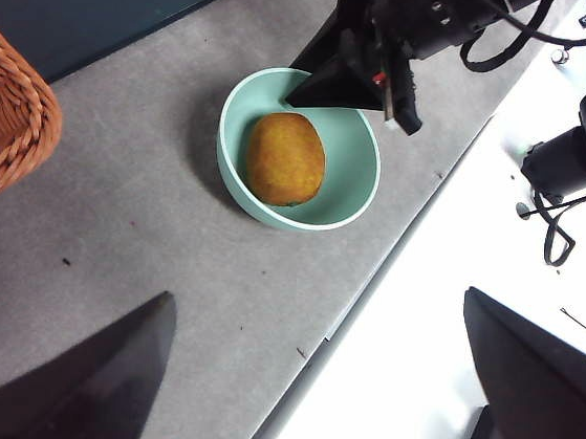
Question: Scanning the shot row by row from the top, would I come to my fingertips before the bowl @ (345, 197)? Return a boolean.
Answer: false

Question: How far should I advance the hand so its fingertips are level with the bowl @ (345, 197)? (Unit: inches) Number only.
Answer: 8.6

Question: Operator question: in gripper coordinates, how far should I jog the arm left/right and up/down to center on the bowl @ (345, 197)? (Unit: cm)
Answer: right by 1.6, then down by 5.7

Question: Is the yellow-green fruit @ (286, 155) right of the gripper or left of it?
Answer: left

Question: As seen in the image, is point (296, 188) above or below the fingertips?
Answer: above

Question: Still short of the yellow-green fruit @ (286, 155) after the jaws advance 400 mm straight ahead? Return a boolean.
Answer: false

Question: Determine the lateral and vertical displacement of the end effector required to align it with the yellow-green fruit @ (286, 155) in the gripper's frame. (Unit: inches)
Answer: left by 1.0, then down by 0.9

